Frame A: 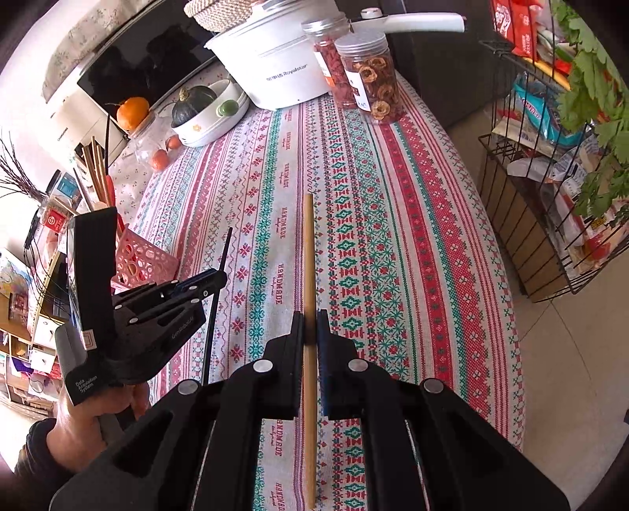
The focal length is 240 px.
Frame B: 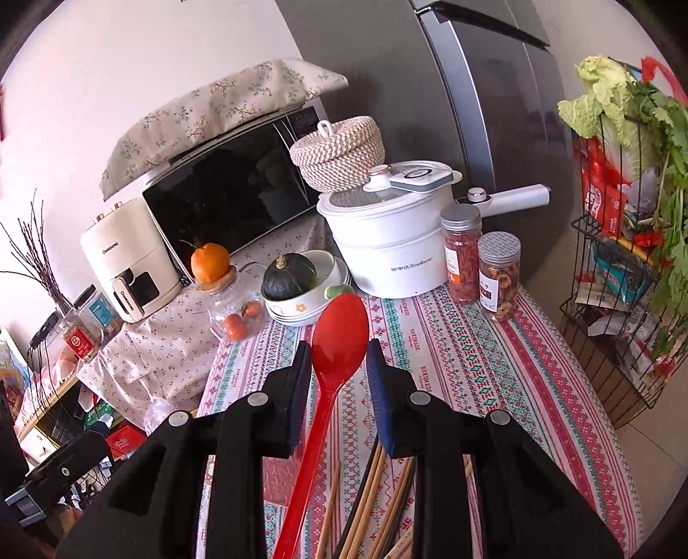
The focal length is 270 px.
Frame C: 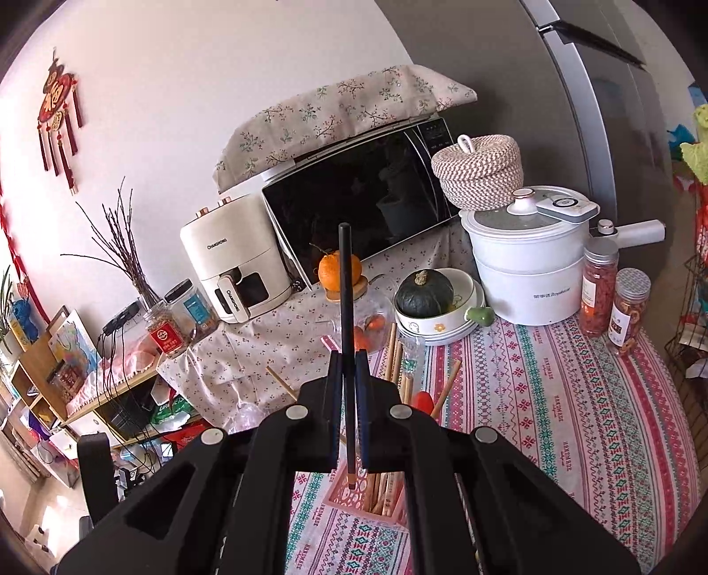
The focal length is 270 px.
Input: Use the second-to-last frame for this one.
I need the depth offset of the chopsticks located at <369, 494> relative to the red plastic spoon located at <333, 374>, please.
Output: approximately 3.8 in
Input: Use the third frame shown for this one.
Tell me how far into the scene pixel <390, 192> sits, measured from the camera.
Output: approximately 22.4 in
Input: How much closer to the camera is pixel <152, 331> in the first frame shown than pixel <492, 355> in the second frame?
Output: 6.8 in
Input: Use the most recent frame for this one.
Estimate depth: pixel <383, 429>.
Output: approximately 2.9 in
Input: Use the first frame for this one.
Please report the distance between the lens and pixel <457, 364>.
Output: approximately 5.5 in
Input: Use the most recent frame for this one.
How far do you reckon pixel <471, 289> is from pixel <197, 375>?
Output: approximately 28.3 in
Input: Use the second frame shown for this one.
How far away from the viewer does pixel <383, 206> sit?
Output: approximately 13.1 in
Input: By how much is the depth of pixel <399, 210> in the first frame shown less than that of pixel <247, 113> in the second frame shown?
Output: 9.6 in
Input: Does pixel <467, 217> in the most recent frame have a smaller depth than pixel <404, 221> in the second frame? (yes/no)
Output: no
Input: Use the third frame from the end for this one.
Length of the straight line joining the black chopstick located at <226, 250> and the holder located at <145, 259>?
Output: approximately 4.4 in
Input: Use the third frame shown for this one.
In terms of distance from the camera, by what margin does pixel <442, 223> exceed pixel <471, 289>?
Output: approximately 9.3 in
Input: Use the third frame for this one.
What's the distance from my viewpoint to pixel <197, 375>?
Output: approximately 26.1 in
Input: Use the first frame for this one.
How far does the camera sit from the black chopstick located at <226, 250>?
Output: approximately 10.8 in
